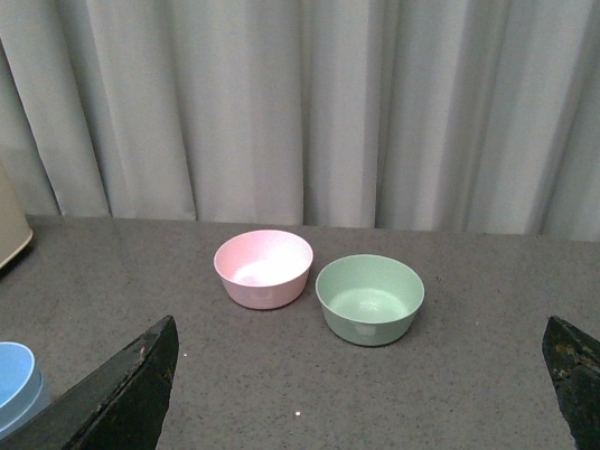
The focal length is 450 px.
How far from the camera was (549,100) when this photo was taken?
1.882 feet

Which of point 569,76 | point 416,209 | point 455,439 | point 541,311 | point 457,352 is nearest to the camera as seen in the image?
point 455,439

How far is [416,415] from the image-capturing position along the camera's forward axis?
397 millimetres

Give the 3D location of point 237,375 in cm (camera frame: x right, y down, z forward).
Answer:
(-6.1, 15.0, 44.3)

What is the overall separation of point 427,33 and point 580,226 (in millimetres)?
382

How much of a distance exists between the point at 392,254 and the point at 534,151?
0.811ft

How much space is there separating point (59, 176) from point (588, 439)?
74.6 cm

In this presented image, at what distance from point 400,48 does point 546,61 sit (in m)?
0.188

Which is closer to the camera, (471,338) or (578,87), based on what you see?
(471,338)

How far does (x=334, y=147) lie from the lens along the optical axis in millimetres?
647

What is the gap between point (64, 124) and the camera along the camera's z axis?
631 millimetres

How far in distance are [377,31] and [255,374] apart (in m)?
0.427

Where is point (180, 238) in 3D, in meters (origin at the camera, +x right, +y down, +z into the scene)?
(-0.178, 0.021, 0.673)

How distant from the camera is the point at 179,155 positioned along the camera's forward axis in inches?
26.25

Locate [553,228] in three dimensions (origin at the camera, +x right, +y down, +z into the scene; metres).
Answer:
(0.408, 0.006, 0.698)

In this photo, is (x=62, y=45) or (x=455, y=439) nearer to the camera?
(x=455, y=439)

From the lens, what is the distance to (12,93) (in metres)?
0.642

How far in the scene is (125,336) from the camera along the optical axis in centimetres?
49.7

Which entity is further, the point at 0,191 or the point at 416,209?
the point at 416,209

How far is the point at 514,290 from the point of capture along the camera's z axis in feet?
1.801

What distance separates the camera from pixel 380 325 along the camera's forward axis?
44.3cm

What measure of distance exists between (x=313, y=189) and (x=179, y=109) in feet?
0.758

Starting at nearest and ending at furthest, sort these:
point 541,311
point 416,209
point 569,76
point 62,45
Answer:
1. point 541,311
2. point 569,76
3. point 62,45
4. point 416,209
